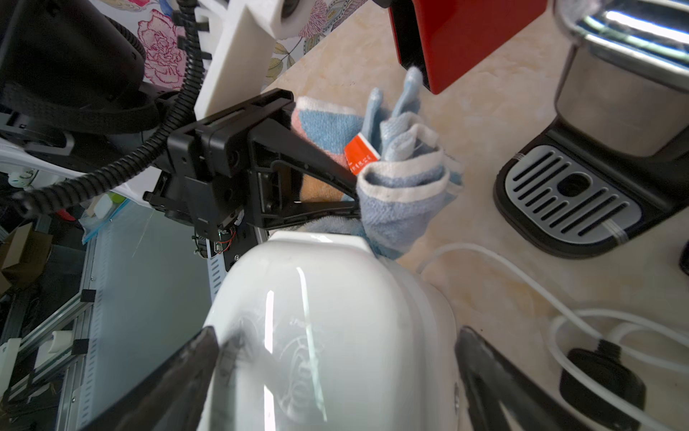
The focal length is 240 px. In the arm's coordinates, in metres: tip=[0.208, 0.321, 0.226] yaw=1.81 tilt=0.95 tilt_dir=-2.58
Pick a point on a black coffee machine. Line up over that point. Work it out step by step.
Black coffee machine: at (596, 180)
Spot straight below the gripper: (338, 344)
Error right in the picture ≈ 0.190 m
Error up in the picture ≈ 0.126 m
Picture right, in the arm's axes = (cos(yaw), sin(yaw)) = (cos(1.81), sin(1.81)) = (-0.237, 0.972)
Picture up, in the arm's axes = (-sin(yaw), cos(yaw)) = (-0.972, -0.237)
Move = error right × picture right + error up × picture up = 0.190 × (-0.237, 0.972) + 0.126 × (-0.972, -0.237) = (-0.168, 0.155) m
Goal = tip + move = (0.208, 0.321) + (-0.168, 0.155) = (0.040, 0.476) m
Distance to move = √((-0.168)² + 0.155²) = 0.229 m
Lined up to begin with (within 0.02 m)? 0.229 ≥ 0.02, so no
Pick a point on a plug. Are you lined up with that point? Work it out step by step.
Plug: at (599, 362)
Spot straight below the gripper: (338, 344)
Error right in the picture ≈ 0.142 m
Error up in the picture ≈ -0.019 m
Picture right, in the arm's axes = (cos(yaw), sin(yaw)) = (cos(1.81), sin(1.81)) = (-0.237, 0.972)
Picture up, in the arm's axes = (-sin(yaw), cos(yaw)) = (-0.972, -0.237)
Move = error right × picture right + error up × picture up = 0.142 × (-0.237, 0.972) + (-0.019) × (-0.972, -0.237) = (-0.015, 0.143) m
Goal = tip + move = (0.208, 0.321) + (-0.015, 0.143) = (0.193, 0.464) m
Distance to move = √((-0.015)² + 0.143²) = 0.144 m
Lined up (within 0.02 m)? 0.144 ≥ 0.02, so no
